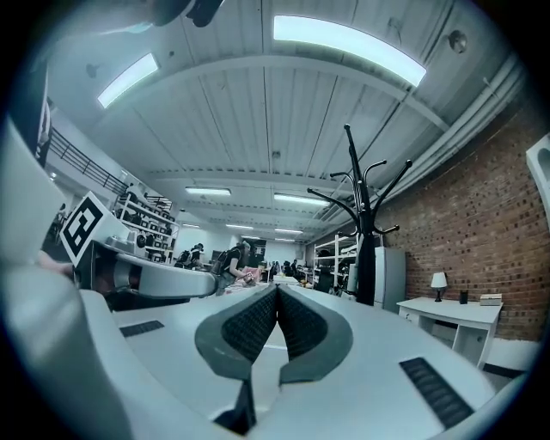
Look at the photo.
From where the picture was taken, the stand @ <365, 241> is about 0.37 meters away.
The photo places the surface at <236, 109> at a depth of 1.33 meters.
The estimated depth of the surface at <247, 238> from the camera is 5.00 meters.
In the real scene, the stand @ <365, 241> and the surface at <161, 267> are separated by 0.48 meters, point to point.
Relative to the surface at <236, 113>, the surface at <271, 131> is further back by 0.26 meters.
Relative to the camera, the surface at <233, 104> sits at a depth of 1.26 meters.
